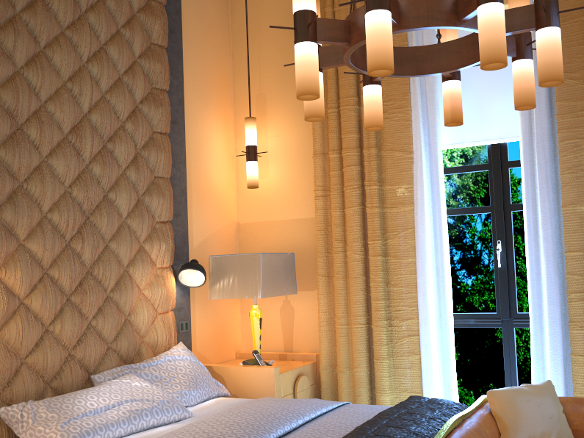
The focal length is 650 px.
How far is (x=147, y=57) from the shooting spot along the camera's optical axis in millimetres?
4240

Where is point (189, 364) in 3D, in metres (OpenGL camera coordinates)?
(-0.62, -0.89, -4.00)

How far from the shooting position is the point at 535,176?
4.05 m

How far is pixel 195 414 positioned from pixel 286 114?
2390 mm

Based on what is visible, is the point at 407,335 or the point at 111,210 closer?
the point at 111,210

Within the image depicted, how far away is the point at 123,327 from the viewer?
3889 mm

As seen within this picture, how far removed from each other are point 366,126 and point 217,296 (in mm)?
1894

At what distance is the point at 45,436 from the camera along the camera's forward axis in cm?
293

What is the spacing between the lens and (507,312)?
439cm

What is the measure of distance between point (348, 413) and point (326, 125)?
214 cm

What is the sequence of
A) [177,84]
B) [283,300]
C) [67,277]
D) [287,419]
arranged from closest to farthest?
[287,419] < [67,277] < [177,84] < [283,300]

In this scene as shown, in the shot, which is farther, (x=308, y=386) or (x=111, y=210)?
(x=308, y=386)

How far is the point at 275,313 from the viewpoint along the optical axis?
4989 millimetres

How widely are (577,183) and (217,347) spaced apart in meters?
2.73

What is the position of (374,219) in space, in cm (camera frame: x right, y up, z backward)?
(56, 0, -442)

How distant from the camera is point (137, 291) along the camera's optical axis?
3985 millimetres

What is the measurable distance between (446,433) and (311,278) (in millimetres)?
2314

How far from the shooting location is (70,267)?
11.6ft

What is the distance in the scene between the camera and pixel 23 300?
331 cm

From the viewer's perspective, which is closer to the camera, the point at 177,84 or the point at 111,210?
the point at 111,210

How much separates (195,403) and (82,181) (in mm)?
1416

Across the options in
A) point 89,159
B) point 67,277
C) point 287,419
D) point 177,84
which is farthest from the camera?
point 177,84

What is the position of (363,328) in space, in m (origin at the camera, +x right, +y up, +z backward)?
(0.49, -0.75, -4.42)
